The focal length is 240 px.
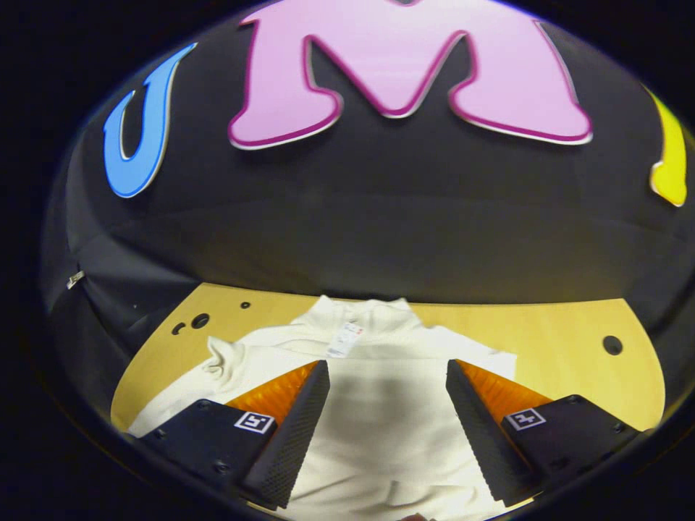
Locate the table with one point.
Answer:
(566,333)

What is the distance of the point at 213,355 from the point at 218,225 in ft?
0.811

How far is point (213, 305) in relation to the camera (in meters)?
0.466

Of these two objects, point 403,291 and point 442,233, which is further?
point 403,291

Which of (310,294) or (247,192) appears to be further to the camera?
(310,294)

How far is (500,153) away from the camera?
0.535ft

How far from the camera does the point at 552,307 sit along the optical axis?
30.8 centimetres

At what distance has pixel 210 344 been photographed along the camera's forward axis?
33.7 cm

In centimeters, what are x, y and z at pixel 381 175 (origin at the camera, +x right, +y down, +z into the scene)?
(3.1, -9.7, 21.6)

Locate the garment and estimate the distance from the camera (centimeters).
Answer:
[384, 404], 23.3 centimeters

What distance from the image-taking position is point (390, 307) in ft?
1.289

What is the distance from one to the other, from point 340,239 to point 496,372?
0.982 feet

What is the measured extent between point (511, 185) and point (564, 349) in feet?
1.051

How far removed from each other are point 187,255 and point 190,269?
0.074 m

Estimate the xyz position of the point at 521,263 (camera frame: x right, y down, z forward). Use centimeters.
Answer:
(24.5, 0.2, 26.2)

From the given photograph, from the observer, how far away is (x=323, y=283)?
401mm

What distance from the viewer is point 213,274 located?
0.464 m

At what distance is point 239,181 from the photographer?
0.248 m

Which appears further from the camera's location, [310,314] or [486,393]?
[310,314]
